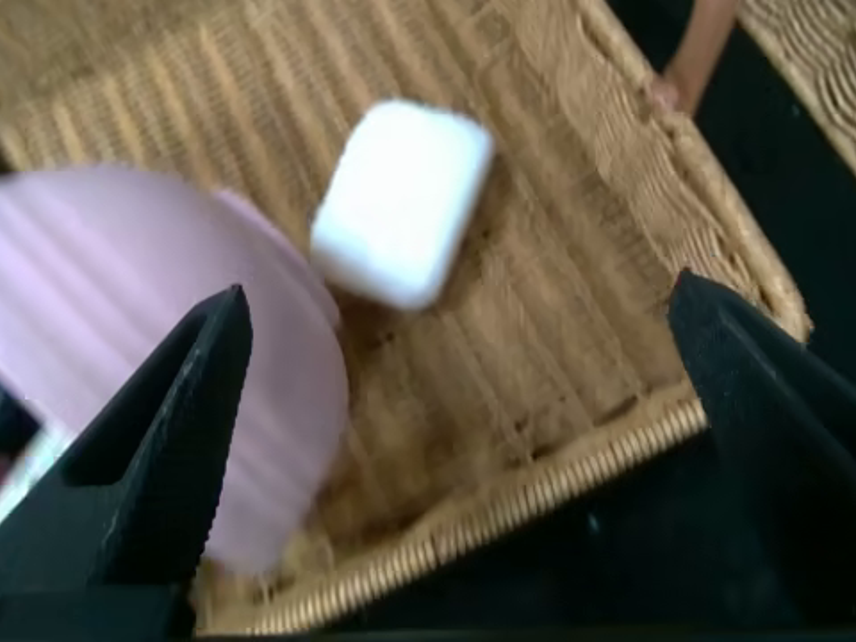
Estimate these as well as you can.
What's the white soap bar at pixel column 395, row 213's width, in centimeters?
roughly 5.9 cm
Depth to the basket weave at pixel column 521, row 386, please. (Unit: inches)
roughly 9.7 in
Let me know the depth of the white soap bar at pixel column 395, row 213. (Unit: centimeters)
roughly 23.2 cm
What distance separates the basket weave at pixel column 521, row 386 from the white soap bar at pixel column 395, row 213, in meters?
roughly 0.090 m
